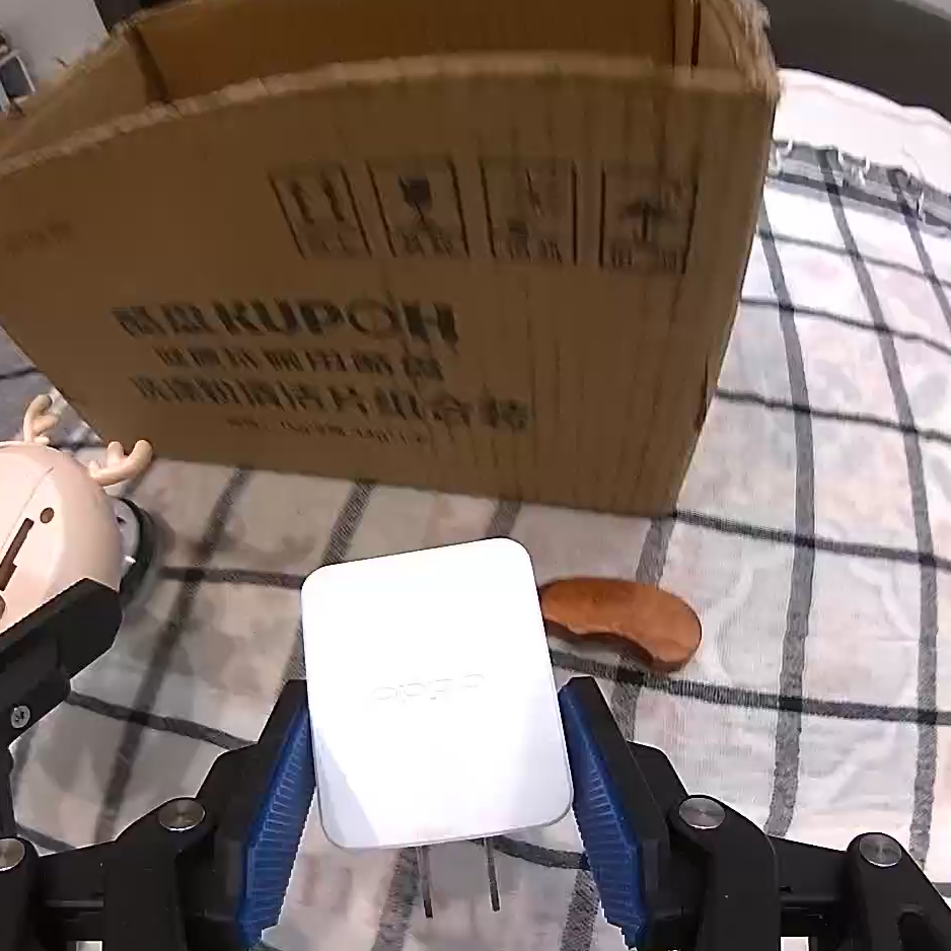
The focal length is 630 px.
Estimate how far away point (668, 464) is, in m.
0.169
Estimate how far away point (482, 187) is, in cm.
10.1
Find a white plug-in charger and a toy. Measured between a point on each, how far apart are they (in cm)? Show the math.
White plug-in charger: at (434, 688), depth ~ 10.7 cm
Toy: at (8, 562), depth ~ 12.3 cm
Gap across the image ~ 10.3 cm
Depth gap = 12.3 - 10.7 = 1.6 cm
Straight-line distance = sqrt(gap across the image**2 + depth gap**2) = sqrt(10.3**2 + 1.6**2) = 10.4 cm
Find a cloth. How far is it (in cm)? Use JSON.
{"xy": [936, 546], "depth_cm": 17.8}
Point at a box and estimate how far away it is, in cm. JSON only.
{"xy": [388, 283], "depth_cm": 13.0}
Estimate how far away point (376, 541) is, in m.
0.214
